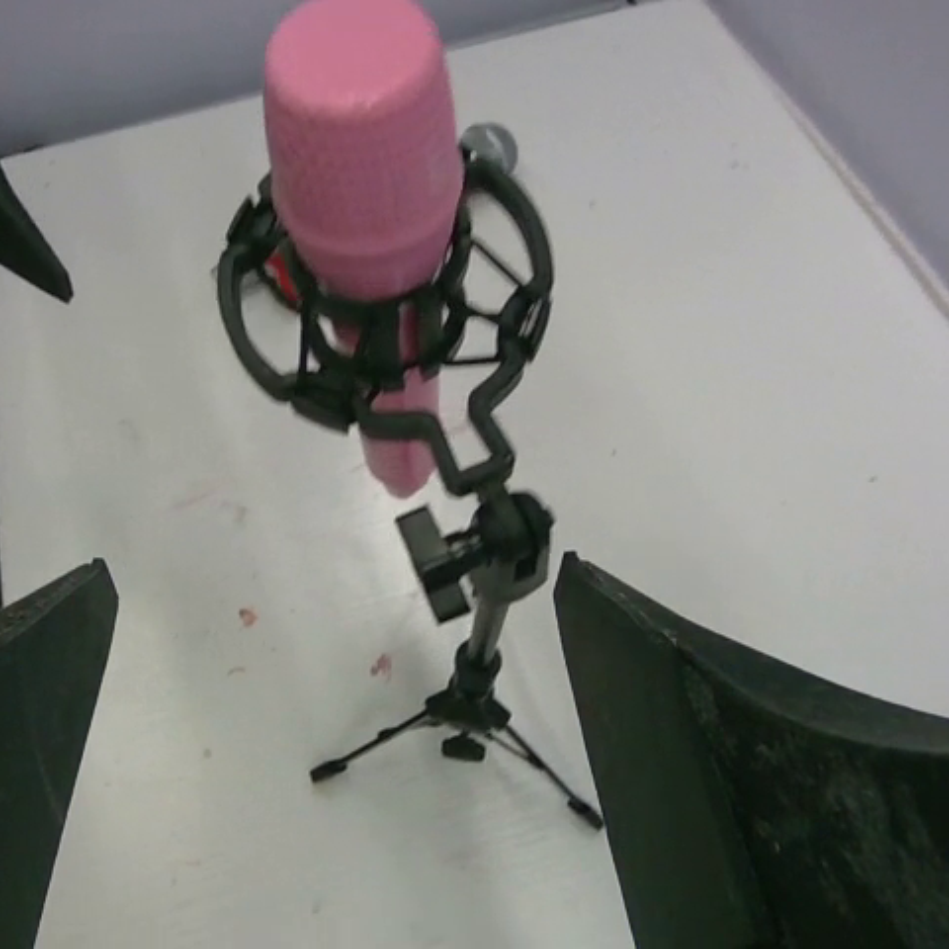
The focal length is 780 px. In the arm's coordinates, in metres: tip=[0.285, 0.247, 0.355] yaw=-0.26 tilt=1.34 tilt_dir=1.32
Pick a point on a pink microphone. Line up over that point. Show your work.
Pink microphone: pixel (356, 93)
Where the gripper would land: (384, 774)
Error right in the picture ≈ 0.008 m, ignoring height (the point only appears left of the landing spot because of the viewpoint)
Error up in the picture ≈ 0.081 m
Picture right, in the arm's axes = (cos(yaw), sin(yaw)) = (cos(-0.26), sin(-0.26)) = (0.966, -0.257)
Picture up, in the arm's axes = (-sin(yaw), cos(yaw)) = (0.257, 0.966)
Move = error right · picture right + error up · picture up = 0.008 · (0.966, -0.257) + 0.081 · (0.257, 0.966) = (0.029, 0.076) m
Target = tip + move = (0.285, 0.247) + (0.029, 0.076) = (0.314, 0.323) m
Distance to move = √(0.029² + 0.076²) = 0.081 m
Lined up to begin with (within 0.02 m)? 0.081 ≥ 0.02, so no
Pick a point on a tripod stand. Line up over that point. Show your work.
Tripod stand: pixel (503, 552)
Where the gripper would land: (384, 774)
Error right in the picture ≈ 0.039 m
Error up in the picture ≈ 0.019 m
Picture right, in the arm's axes = (cos(yaw), sin(yaw)) = (cos(-0.26), sin(-0.26)) = (0.966, -0.257)
Picture up, in the arm's axes = (-sin(yaw), cos(yaw)) = (0.257, 0.966)
Move = error right · picture right + error up · picture up = 0.039 · (0.966, -0.257) + 0.019 · (0.257, 0.966) = (0.043, 0.008) m
Target = tip + move = (0.285, 0.247) + (0.043, 0.008) = (0.328, 0.255) m
Distance to move = √(0.043² + 0.008²) = 0.044 m
Lined up to begin with (within 0.02 m)? 0.044 ≥ 0.02, so no
